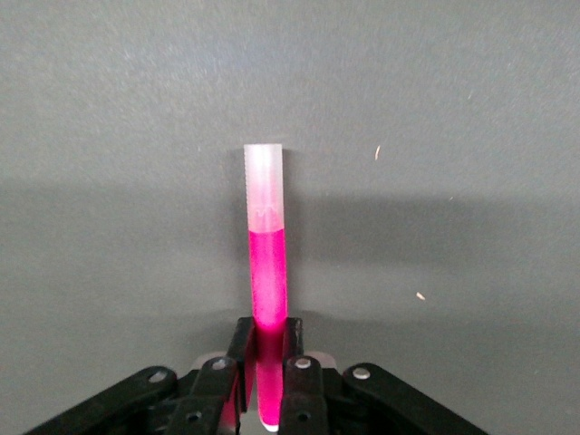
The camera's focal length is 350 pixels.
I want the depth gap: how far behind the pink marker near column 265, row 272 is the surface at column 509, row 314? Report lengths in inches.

around 1.4 inches

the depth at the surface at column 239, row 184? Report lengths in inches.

around 6.4 inches

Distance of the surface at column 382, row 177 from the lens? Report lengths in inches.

around 6.3 inches

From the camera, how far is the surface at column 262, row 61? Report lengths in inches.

around 5.9 inches

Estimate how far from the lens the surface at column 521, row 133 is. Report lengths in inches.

around 6.2 inches

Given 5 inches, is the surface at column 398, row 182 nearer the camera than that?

no

